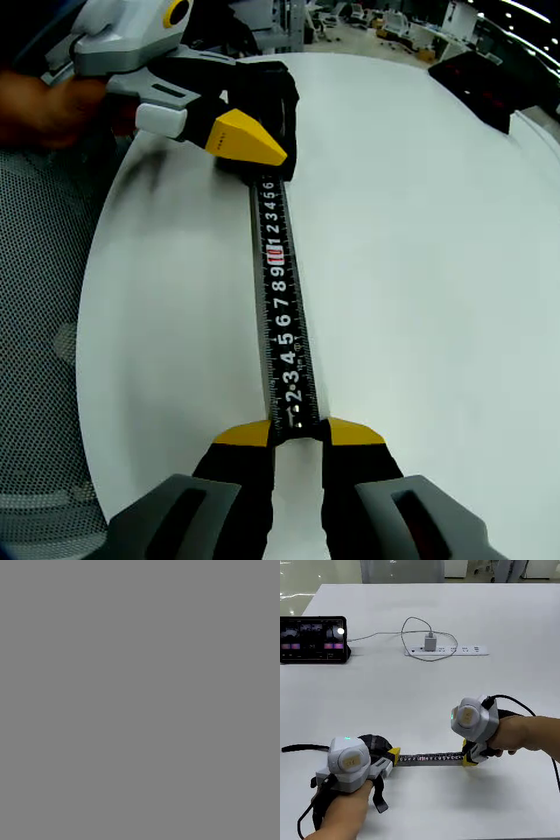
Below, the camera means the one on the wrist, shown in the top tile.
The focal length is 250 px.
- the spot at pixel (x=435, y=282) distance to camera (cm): 14.6
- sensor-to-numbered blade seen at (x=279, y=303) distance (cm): 12.6
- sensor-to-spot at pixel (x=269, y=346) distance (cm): 11.6
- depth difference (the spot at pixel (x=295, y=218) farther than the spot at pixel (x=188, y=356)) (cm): 3.1
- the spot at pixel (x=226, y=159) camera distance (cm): 19.8
